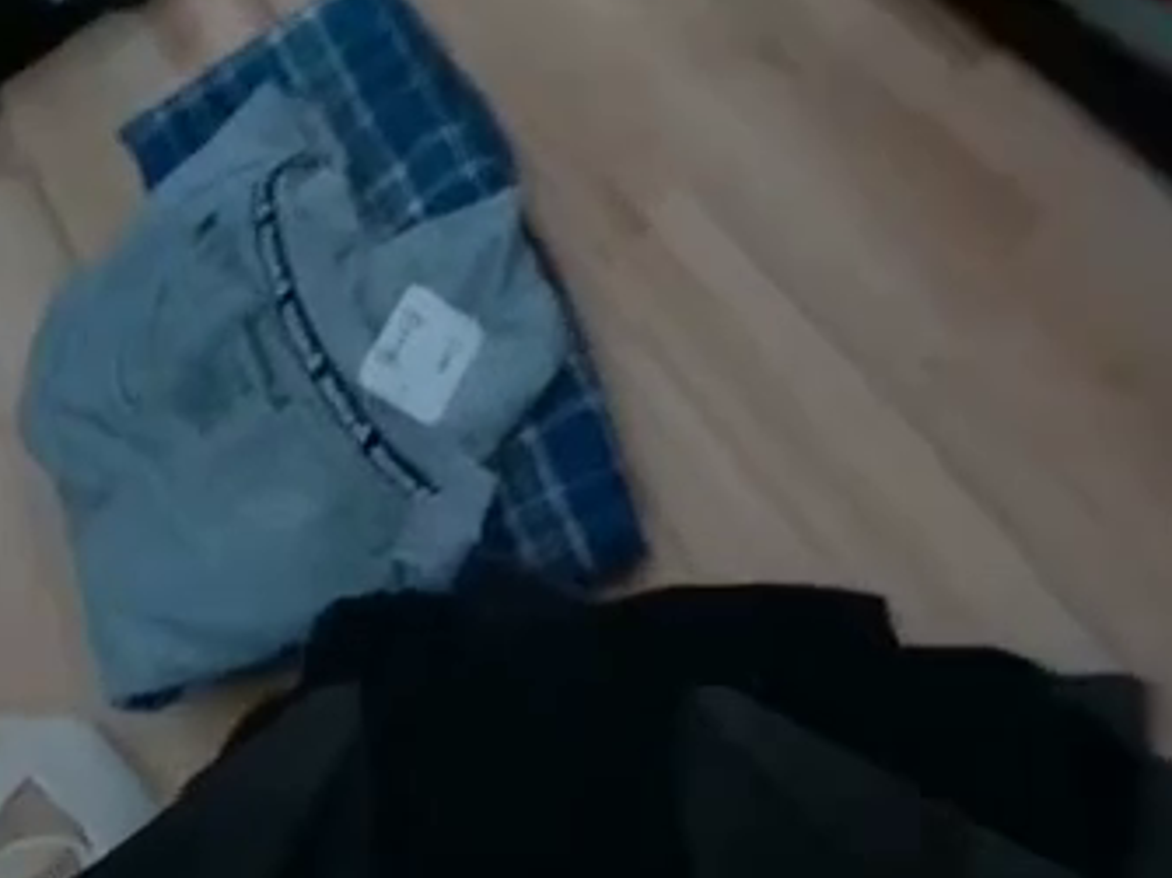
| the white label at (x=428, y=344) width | 3.6 cm |
